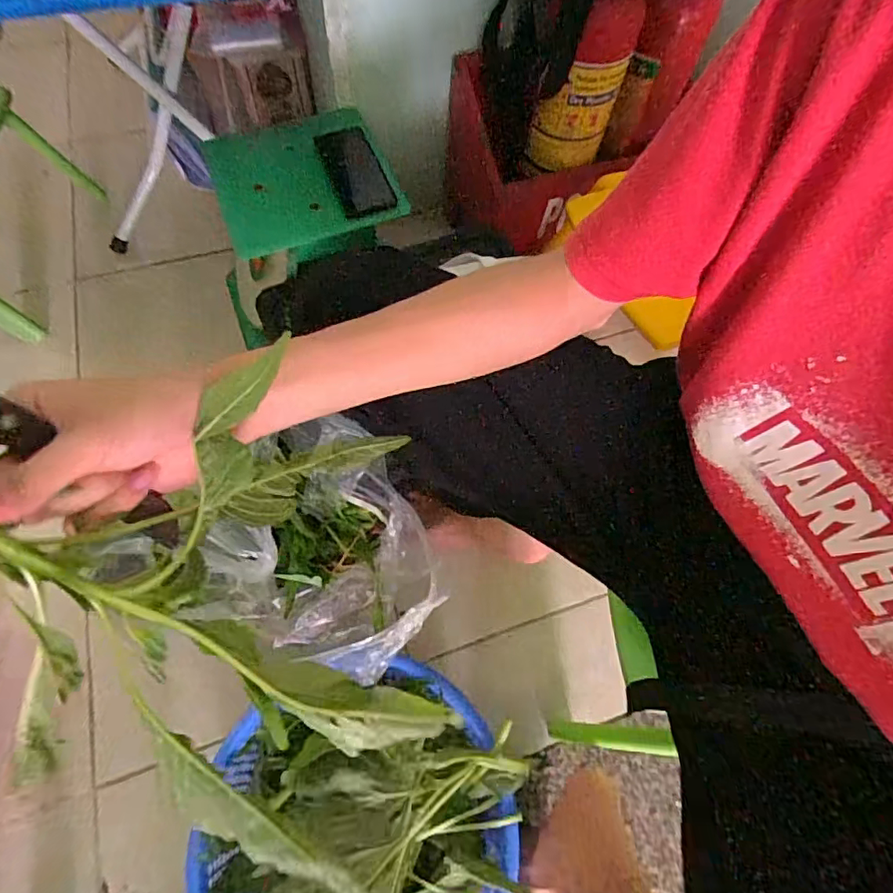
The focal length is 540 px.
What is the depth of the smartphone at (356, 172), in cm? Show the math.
Edge pixels: (335, 130), (375, 215)
True size parallel to the image plane ≈ 13.3 cm
Size in pixels = √((375 − 335)² + (215 − 130)²) = 94 px
Depth = focal length × true size ÷ size in pixels = 540 × 13.3 ÷ 94 = 76.4 cm
